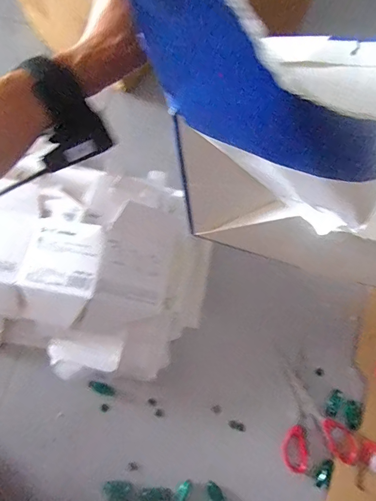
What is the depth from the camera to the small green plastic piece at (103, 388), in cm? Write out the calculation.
Edge pixels: (88, 385), (115, 392)
True span across the line of sight ≈ 3.8 cm
Apparent span = √((115 - 88)² + (392 - 385)²) = 28 px
Focal length ≈ 370 px
Distance = focal length × true span / apparent span = 370 × 3.8 / 28 = 50.2 cm
